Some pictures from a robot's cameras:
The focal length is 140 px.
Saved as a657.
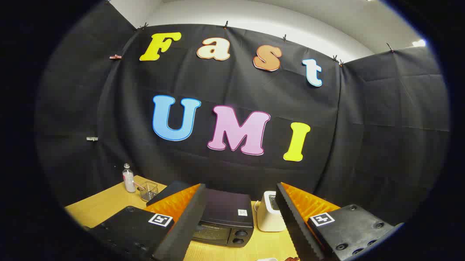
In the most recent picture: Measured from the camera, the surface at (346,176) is 80.3 centimetres away.
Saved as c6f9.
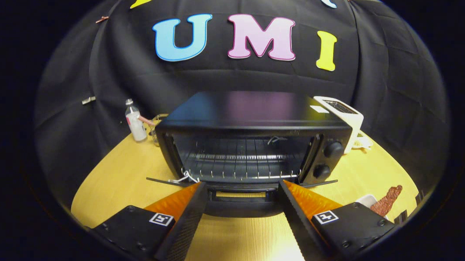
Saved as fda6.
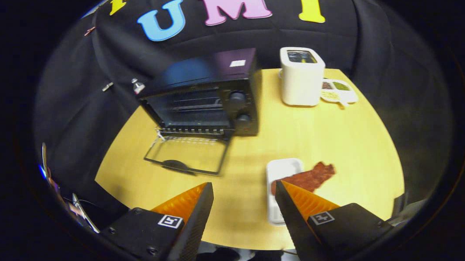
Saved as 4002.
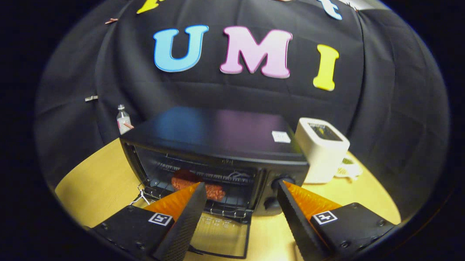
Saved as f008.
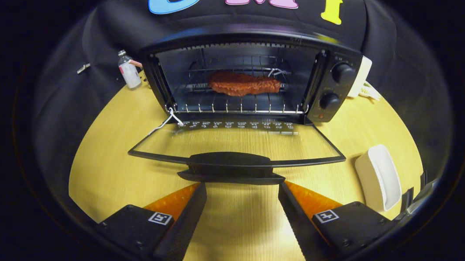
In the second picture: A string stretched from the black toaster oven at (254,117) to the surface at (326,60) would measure 79.9 centimetres.
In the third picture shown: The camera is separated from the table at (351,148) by 28.2 centimetres.
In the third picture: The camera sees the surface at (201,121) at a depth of 44.5 centimetres.
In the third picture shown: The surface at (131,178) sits 40.1 centimetres from the camera.
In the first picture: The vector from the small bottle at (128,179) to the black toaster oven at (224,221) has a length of 57.3 centimetres.
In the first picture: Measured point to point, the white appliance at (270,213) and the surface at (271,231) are 13.3 centimetres apart.
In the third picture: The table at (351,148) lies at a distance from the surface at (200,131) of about 43.2 centimetres.
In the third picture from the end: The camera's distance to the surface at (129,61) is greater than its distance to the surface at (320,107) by 31.9 centimetres.
